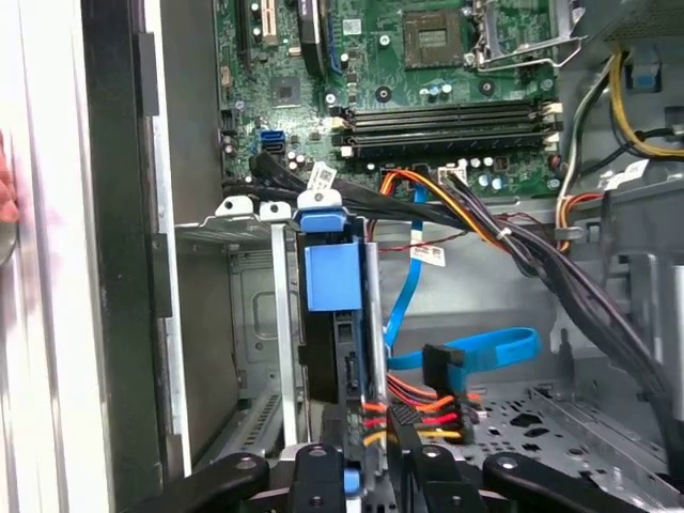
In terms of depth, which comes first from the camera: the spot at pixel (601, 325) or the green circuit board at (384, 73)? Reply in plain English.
Between the spot at pixel (601, 325) and the green circuit board at (384, 73), the one more in the foreground is the spot at pixel (601, 325).
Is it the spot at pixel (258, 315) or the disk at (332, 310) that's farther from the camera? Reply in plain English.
As for the spot at pixel (258, 315) and the disk at (332, 310), the farther away is the spot at pixel (258, 315).
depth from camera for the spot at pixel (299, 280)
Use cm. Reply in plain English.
From where the picture was taken, the spot at pixel (299, 280) is about 17.2 cm away.
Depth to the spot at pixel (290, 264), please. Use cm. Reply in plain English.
The spot at pixel (290, 264) lies at roughly 17.5 cm from the camera.
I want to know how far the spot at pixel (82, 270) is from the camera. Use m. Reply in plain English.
The spot at pixel (82, 270) lies at roughly 0.333 m from the camera.
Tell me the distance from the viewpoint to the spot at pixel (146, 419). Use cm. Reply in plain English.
From where the picture was taken, the spot at pixel (146, 419) is about 15.4 cm away.
